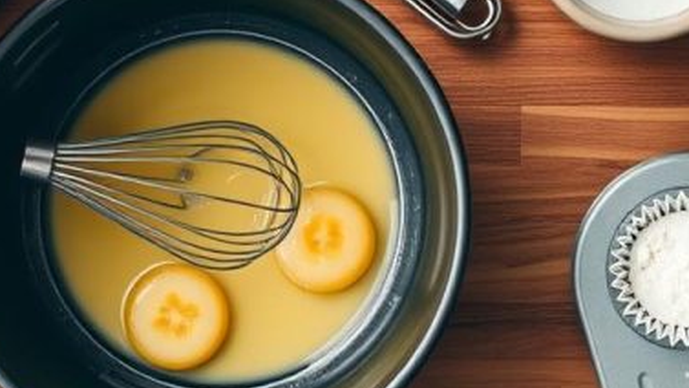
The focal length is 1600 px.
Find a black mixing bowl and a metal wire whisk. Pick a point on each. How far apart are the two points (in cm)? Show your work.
Black mixing bowl: at (17, 216), depth ≈ 61.6 cm
Metal wire whisk: at (181, 189), depth ≈ 61.5 cm
Difference across the image ≈ 6.5 cm
Depth difference = 61.6 - 61.5 = 0.1 cm
Straight-line distance = √(difference across the image² + depth difference²) = √(6.5² + 0.1²) = 6.5 cm
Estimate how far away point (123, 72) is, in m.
0.623
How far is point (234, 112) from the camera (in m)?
0.622
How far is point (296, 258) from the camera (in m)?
0.612
